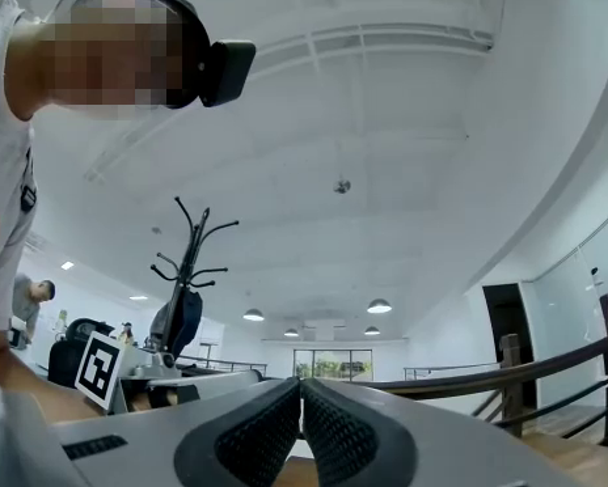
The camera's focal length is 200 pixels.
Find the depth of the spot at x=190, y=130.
The spot at x=190, y=130 sits 2.56 m from the camera.
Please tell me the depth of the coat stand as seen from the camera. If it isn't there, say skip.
The estimated depth of the coat stand from the camera is 0.85 m.
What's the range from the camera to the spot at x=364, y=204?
In this image, the depth of the spot at x=364, y=204 is roughly 3.72 m.
